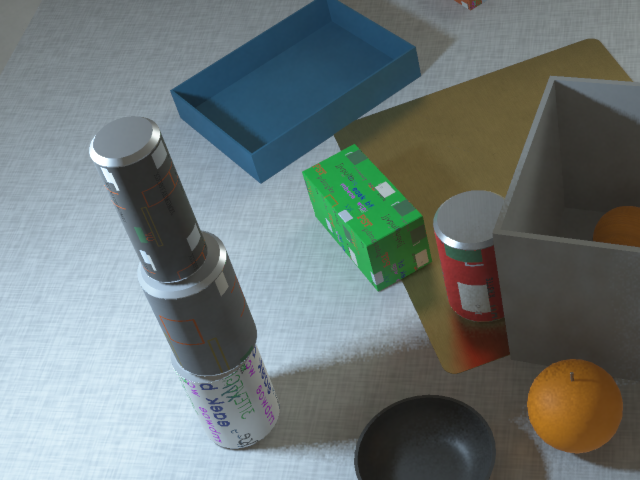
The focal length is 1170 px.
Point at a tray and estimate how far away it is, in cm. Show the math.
Position in the image: (295, 86)
Opposite edges: (209, 141), (381, 26)
Apparent size = sqrt((381 - 209)^2 + (141 - 26)^2) = 207 px
Real size ≈ 24.8 cm
Distance from the camera = focal length * real size / apparent size = 1170 * 24.8 / 207 = 140.2 cm
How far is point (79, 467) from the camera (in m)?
1.090
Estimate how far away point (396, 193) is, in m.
1.152
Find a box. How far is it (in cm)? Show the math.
Position in the image: (368, 217)
Opposite edges: (323, 160), (414, 270)
Apparent size = sqrt((414 - 323)^2 + (270 - 160)^2) = 143 px
Real size ≈ 15.1 cm
Distance from the camera = focal length * real size / apparent size = 1170 * 15.1 / 143 = 123.5 cm
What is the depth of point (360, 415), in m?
1.064
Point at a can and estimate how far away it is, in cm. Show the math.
Position in the image: (204, 314)
Opposite edges: (161, 326), (240, 288)
Apparent size = sqrt((240 - 161)^2 + (326 - 288)^2) = 88 px
Real size ≈ 7.1 cm
Distance from the camera = focal length * real size / apparent size = 1170 * 7.1 / 88 = 94.4 cm
